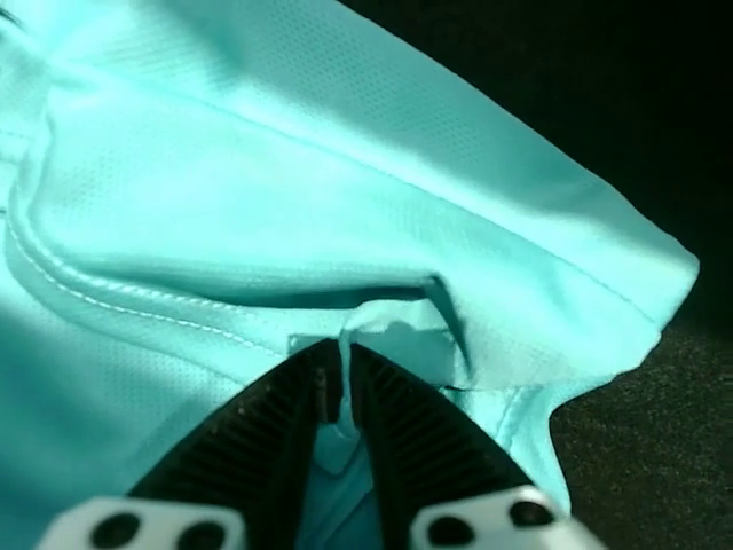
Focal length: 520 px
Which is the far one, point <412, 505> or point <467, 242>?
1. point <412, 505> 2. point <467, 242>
2
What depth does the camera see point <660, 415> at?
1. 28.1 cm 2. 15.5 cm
2
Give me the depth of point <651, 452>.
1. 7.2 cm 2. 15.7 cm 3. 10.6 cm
2
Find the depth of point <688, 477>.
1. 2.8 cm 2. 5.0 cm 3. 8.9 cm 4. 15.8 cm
4
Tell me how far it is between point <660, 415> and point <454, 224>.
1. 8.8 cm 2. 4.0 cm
1
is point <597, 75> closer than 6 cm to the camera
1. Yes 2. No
2
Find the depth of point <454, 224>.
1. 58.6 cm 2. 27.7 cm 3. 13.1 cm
3
